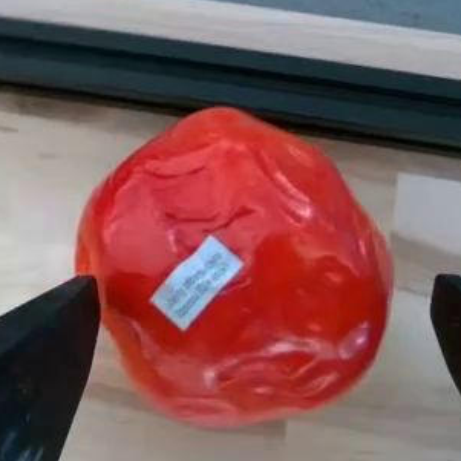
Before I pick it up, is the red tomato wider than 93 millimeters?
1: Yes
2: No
2
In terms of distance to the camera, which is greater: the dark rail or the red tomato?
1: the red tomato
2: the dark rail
2
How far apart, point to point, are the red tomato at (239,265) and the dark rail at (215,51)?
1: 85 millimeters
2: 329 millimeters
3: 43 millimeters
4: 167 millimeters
1
